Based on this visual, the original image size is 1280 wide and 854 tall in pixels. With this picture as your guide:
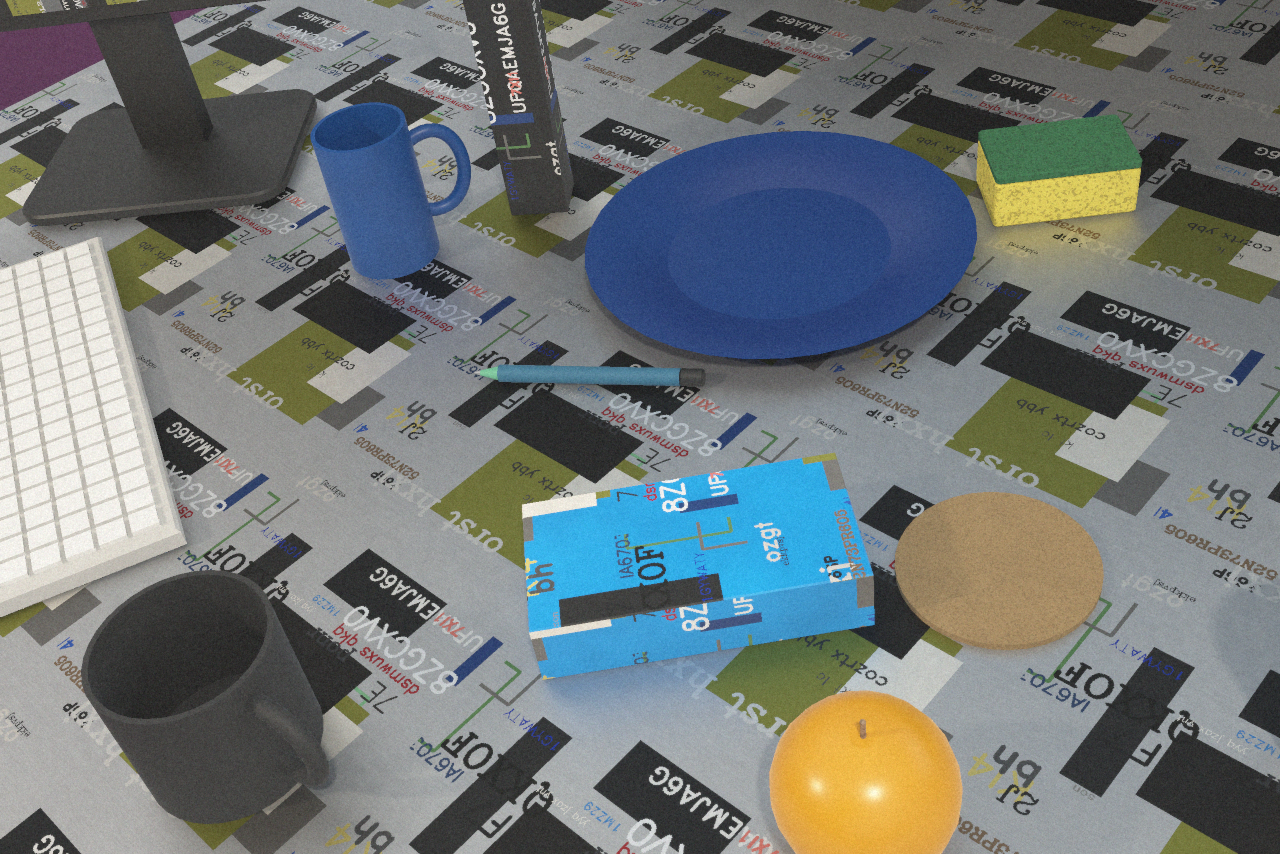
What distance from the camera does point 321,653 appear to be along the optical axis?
2.359ft

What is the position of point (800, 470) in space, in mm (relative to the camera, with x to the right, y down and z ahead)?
(85, 23, 718)

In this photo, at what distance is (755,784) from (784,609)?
3.47 inches

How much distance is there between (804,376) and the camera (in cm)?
83.3

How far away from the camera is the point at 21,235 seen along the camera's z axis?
107.7 cm

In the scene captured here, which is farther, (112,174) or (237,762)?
(112,174)

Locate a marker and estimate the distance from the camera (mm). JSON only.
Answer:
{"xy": [596, 375], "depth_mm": 844}

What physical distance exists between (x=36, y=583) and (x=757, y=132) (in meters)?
0.606

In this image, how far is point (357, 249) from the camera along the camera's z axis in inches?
37.64

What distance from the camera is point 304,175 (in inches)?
42.90

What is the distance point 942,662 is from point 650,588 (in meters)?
0.148

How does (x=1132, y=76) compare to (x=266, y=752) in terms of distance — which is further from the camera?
(x=1132, y=76)

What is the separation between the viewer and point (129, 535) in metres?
0.785

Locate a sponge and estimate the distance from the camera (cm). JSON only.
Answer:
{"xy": [1058, 170], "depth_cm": 88.9}

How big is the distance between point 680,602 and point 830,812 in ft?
0.488

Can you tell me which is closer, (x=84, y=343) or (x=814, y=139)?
(x=84, y=343)

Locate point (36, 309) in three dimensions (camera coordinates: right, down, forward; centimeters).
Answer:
(-43.0, -8.4, 96.5)

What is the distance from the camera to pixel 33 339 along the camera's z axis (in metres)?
0.938

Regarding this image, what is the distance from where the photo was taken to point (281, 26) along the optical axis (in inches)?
51.32
